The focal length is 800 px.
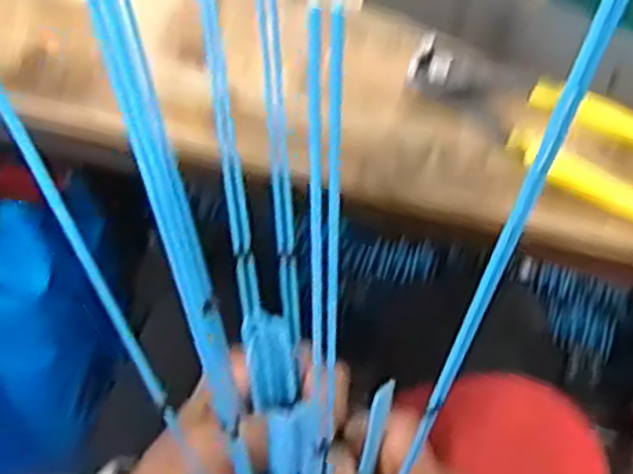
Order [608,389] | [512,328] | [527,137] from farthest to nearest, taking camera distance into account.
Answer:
[608,389] → [512,328] → [527,137]

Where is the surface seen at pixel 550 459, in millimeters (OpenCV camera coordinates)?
(147, 139, 497)

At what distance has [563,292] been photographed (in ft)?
3.31

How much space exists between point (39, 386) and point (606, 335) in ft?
2.16

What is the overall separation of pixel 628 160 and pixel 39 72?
301 millimetres

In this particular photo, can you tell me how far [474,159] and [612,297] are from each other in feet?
2.23

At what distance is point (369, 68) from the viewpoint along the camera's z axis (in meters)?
0.41

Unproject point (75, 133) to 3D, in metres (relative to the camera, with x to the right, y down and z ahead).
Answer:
(-0.125, -0.054, 0.424)

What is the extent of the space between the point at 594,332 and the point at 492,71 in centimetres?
67.6

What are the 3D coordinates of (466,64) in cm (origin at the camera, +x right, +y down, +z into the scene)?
(7.6, -8.8, 40.1)

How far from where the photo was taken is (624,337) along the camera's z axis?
98.5 cm

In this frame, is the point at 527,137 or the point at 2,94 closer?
the point at 527,137

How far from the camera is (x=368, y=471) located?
361mm

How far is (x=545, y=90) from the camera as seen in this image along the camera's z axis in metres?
0.39

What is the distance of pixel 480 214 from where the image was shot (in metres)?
0.39

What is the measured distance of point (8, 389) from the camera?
2.580 ft

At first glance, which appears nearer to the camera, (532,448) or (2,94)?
(2,94)

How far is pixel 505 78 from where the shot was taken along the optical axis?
1.304 ft

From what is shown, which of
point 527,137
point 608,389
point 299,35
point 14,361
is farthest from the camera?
point 608,389

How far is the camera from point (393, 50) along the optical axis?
16.24 inches

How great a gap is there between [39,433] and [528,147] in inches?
24.71

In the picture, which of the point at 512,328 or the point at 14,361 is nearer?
the point at 14,361

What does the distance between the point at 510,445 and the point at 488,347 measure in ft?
1.25
